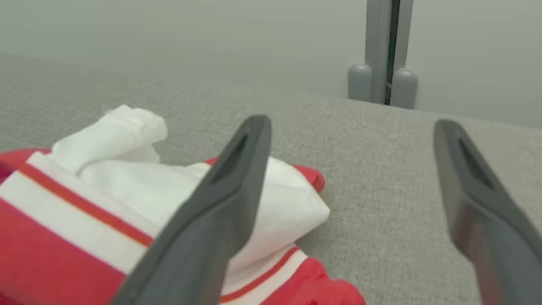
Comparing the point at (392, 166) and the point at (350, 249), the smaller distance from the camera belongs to the point at (350, 249).
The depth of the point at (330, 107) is 36.0 cm.
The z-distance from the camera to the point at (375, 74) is 62.8 cm.
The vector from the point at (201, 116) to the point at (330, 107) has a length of 10.7 cm.
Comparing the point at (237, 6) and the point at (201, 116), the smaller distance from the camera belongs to the point at (201, 116).
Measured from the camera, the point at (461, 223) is 7.9 cm away.
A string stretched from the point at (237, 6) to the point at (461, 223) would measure 62.3 cm.
